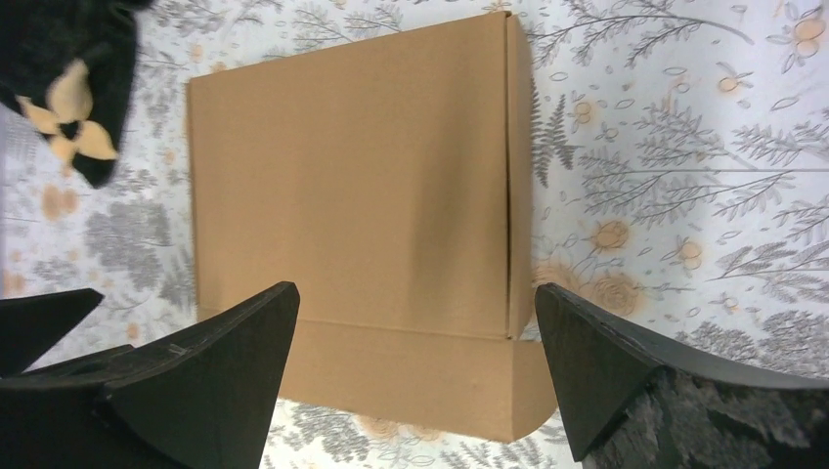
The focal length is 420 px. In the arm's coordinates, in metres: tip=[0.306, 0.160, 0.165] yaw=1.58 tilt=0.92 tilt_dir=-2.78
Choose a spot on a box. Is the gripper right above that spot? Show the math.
Box: at (361, 137)
Spot straight below the gripper: (491, 265)
Error right in the image ≈ -0.084 m
Error up in the image ≈ 0.080 m
Image right, in the arm's axes = (cos(yaw), sin(yaw)) = (cos(1.58), sin(1.58)) = (-0.009, 1.000)
Image up, in the arm's axes = (-sin(yaw), cos(yaw)) = (-1.000, -0.009)
Move = error right · image right + error up · image up = -0.084 · (-0.009, 1.000) + 0.080 · (-1.000, -0.009) = (-0.079, -0.085) m
New position = tip + move = (0.306, 0.160) + (-0.079, -0.085) = (0.227, 0.075) m
Distance to move = √((-0.079)² + (-0.085)²) = 0.116 m
Lined up (within 0.02 m)? 0.116 ≥ 0.02, so no
